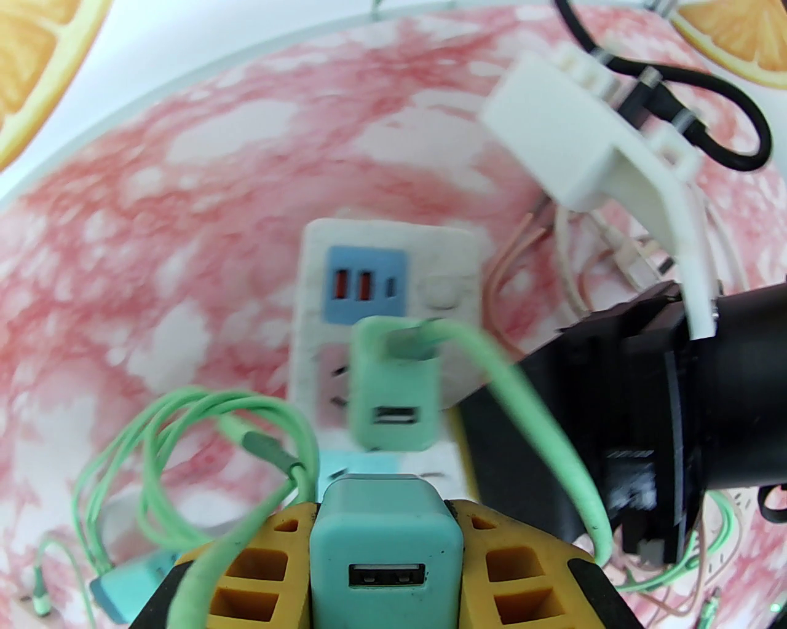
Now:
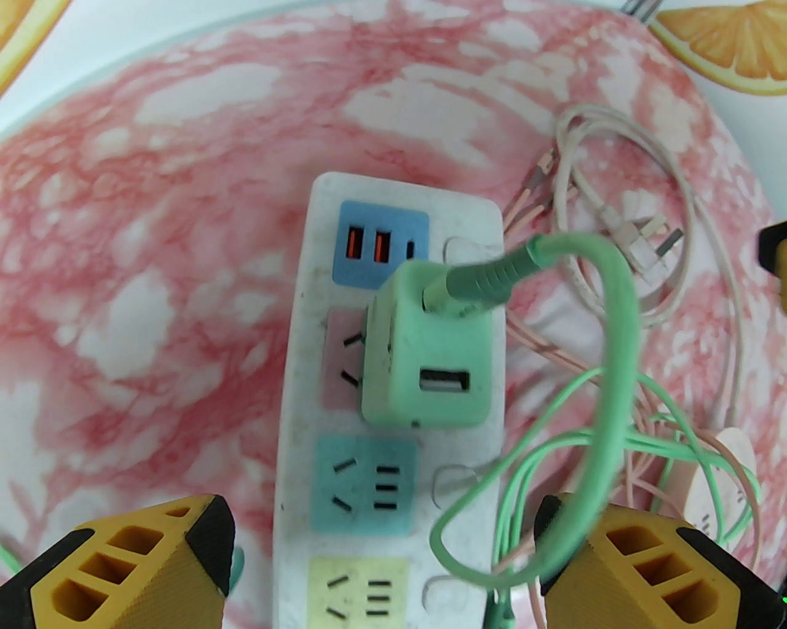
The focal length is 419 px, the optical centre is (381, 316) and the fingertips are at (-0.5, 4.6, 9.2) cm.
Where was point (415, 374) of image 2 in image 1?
[373, 412]
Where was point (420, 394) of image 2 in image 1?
[378, 427]
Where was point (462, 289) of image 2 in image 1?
[398, 350]
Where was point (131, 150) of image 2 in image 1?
[165, 190]
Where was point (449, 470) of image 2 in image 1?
[428, 477]
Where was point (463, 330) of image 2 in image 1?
[416, 375]
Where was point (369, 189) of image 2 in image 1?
[354, 233]
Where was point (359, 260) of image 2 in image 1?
[345, 300]
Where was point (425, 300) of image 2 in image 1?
[379, 351]
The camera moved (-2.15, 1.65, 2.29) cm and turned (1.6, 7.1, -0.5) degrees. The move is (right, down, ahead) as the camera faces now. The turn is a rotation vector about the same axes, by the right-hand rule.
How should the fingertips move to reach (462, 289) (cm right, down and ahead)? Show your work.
Match in image 1: (398, 350)
Lens distortion: small
Corrected for the turn = (398, 350) rotated by (-1.6, -7.1, 0.5) degrees = (346, 362)
Parallax in x = 346 − 462 = -116 px
Pixels from centre = 346 − 381 = -35 px
Depth = (focal length × move right − pixels from centre × move ahead) / parallax = (419 × (-2.15) − (-35) × 2.29) / (-116) = (-900.85 − (-80.15)) / (-116) = -820.7 / (-116) = 7.1 cm
Right of the camera = (x − centre x) × depth / focal length = (462 − 381) × 7.1 / 419 = 1.4 cm
Down from the camera = (y − centre y) × depth / focal length = (289 − 316) × 7.1 / 419 = -0.5 cm
Offset = (right, down, depth) − fingertips = (1.4, -0.5, 7.1) − (-0.5, 4.6, 9.2) = (1.9, -5.1, -2.1) cm
Would the fingertips close on that exact spot? no
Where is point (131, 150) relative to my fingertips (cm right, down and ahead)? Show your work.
Match in image 1: (165, 190)
Lens distortion: too large to triangulate
Estimated depth ≈ 17.1 cm
Right of the camera ≈ -12.9 cm
Down from the camera ≈ -8.6 cm
Offset = (right, down, depth) − fingertips = (-12.9, -8.6, 17.1) − (-0.5, 4.6, 9.2) = (-12.4, -13.2, 7.9) cm
Would the fingertips close on that exact spot? no
